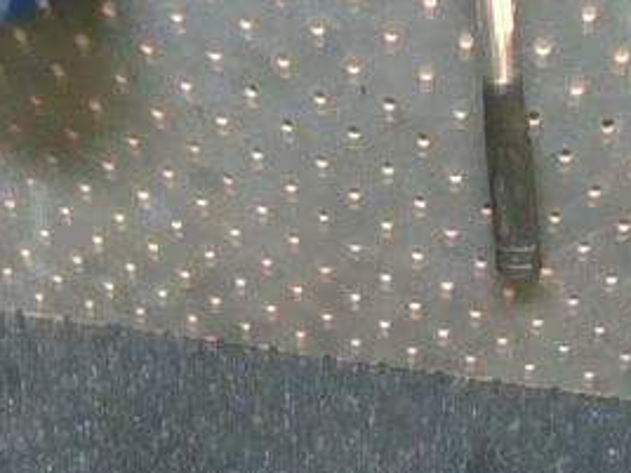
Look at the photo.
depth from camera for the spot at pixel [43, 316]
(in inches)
15.4
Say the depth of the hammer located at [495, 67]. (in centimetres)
24.9
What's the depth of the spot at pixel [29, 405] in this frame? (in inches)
13.7
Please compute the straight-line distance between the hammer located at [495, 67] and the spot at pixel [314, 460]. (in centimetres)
17.0
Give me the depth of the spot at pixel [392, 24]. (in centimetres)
25.6
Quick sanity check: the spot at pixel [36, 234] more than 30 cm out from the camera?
yep
